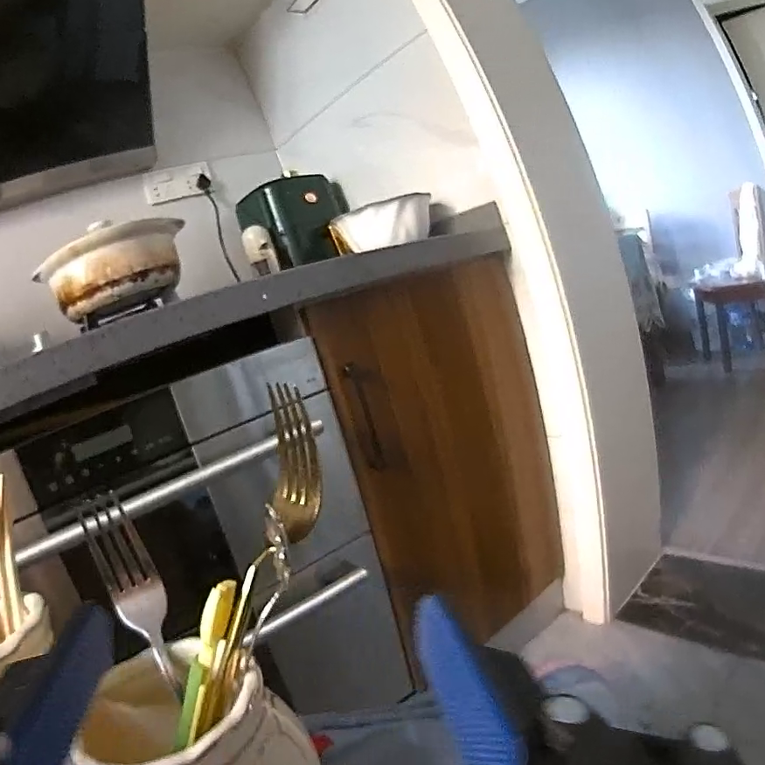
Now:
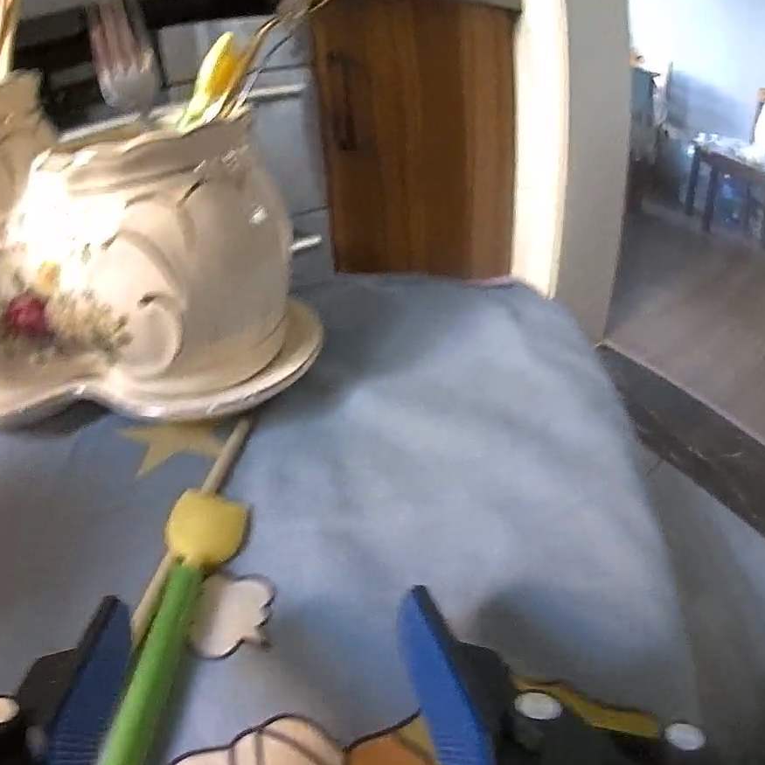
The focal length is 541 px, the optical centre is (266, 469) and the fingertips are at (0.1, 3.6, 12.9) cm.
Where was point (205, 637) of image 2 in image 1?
out of view
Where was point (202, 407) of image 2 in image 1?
out of view
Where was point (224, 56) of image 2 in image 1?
[221, 599]
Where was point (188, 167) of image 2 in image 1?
out of view
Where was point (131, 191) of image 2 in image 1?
out of view
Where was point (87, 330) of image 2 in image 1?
out of view
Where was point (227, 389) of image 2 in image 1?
out of view
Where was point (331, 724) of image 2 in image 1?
out of view
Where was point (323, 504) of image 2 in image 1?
out of view
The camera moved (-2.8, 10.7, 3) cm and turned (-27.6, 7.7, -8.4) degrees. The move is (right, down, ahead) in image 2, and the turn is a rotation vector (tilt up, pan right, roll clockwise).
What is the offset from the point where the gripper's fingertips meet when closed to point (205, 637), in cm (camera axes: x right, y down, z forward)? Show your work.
Match in image 1: out of view, so can't triangulate
Depth by eye: about 15.0 cm
Right of the camera: about -1.8 cm
Down from the camera: about 4.8 cm
From the fingertips = (right, down, depth) - fingertips = (-1.8, 4.8, 15.0) - (0.1, 3.6, 12.9) = (-1.9, 1.2, 2.1) cm
Between the fingers? no
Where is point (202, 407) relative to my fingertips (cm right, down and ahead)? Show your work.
Match in image 1: out of view, so can't triangulate
Depth by eye: about 19.7 cm
Right of the camera = (x - centre x) * depth / focal length = (202 - 266) * 19.7 / 541 = -2.3 cm
Down from the camera = (y - centre y) * depth / focal length = (407 - 469) * 19.7 / 541 = -2.3 cm
From the fingertips = (right, down, depth) - fingertips = (-2.3, -2.3, 19.7) - (0.1, 3.6, 12.9) = (-2.4, -5.9, 6.8) cm
Between the fingers? no
